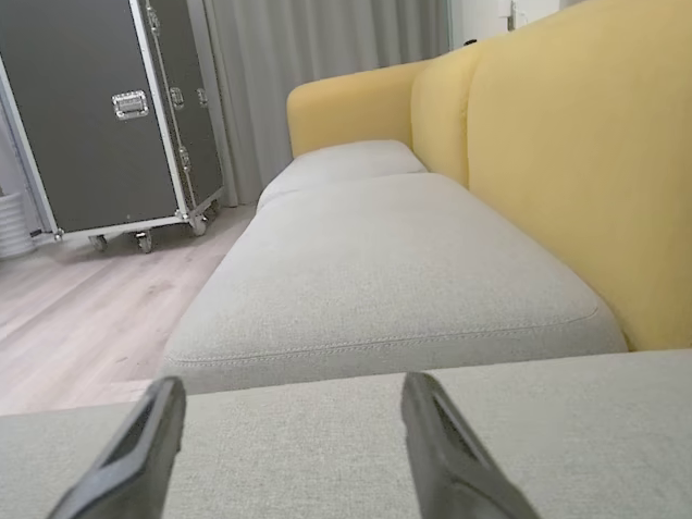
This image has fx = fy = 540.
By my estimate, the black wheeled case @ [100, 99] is 2.45 m from the camera.
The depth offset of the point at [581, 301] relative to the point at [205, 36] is -2.75 m.
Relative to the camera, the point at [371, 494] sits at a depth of 0.29 m.
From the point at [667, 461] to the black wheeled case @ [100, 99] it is 2.63 m.
